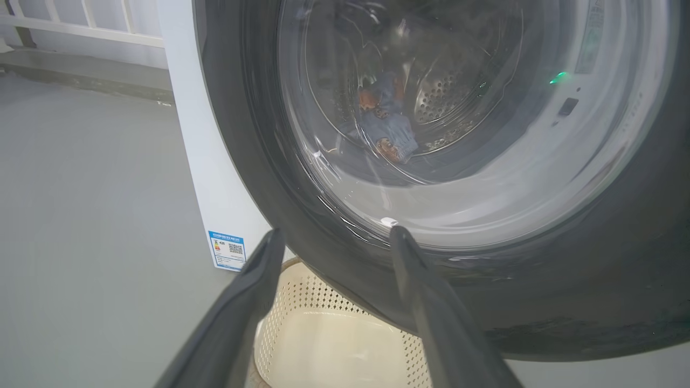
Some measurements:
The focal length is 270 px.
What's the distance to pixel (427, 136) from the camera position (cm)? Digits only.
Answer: 40
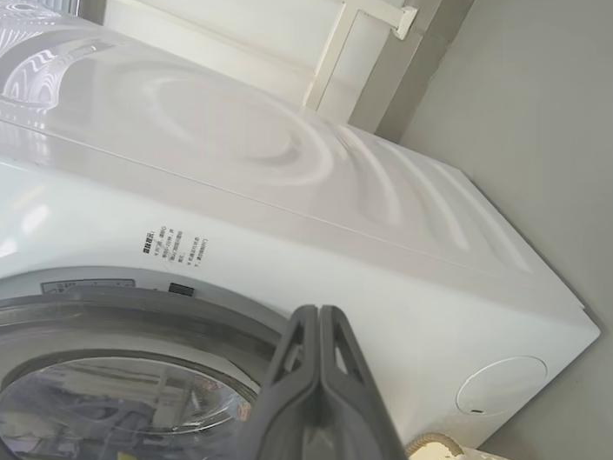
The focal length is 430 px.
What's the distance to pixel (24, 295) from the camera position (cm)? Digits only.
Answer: 30
